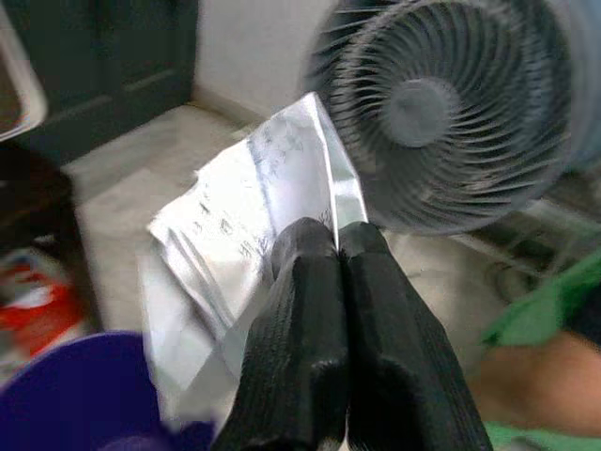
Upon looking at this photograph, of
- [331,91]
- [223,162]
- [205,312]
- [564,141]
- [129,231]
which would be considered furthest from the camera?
[129,231]

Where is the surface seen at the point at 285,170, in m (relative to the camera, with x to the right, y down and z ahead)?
(-0.005, -0.017, 0.126)

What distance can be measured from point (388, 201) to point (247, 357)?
0.36 meters

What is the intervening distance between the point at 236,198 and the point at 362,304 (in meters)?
0.08

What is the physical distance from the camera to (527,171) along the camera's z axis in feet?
1.05

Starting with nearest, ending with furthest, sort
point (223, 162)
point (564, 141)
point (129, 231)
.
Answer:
point (223, 162)
point (564, 141)
point (129, 231)

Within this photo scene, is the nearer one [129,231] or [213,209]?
[213,209]

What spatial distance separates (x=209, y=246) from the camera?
4.85 inches

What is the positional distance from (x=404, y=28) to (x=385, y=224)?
189 millimetres

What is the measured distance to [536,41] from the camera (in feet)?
0.96

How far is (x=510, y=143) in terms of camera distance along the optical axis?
32.2 cm

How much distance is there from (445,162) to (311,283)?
0.32 meters

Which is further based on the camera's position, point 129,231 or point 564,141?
point 129,231

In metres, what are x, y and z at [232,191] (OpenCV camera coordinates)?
(-0.024, -0.011, 0.132)

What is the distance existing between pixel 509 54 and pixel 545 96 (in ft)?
0.14

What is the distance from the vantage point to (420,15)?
12.56 inches

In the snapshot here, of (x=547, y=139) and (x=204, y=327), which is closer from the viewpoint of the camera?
(x=204, y=327)

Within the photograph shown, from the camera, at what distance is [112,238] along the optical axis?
101.0 cm

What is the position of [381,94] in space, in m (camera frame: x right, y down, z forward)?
(0.078, -0.122, 0.362)

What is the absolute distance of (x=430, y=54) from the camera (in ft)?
1.07

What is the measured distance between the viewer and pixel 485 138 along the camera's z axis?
330 mm

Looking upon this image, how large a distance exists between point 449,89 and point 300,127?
259 mm

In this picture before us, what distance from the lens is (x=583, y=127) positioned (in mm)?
295
